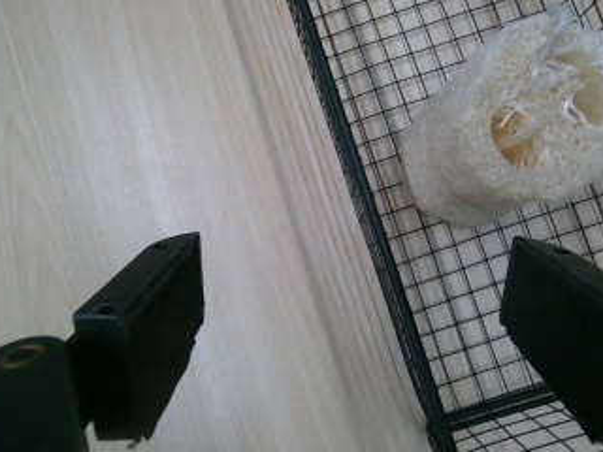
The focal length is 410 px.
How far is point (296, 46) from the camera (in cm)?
22.9
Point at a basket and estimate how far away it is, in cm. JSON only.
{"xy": [389, 48], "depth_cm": 22.6}
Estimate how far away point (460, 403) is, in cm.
20.6
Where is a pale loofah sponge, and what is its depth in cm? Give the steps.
Pixel: (511, 136)
Endpoints: (460, 69), (578, 187)
Span in pixels = sqrt((578 - 460)^2 + (187 - 69)^2) = 167 px
Physical span ≈ 5.8 cm
Depth = focal length * physical span / span in pixels = 410 * 5.8 / 167 = 14.2 cm
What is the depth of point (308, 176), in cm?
22.1
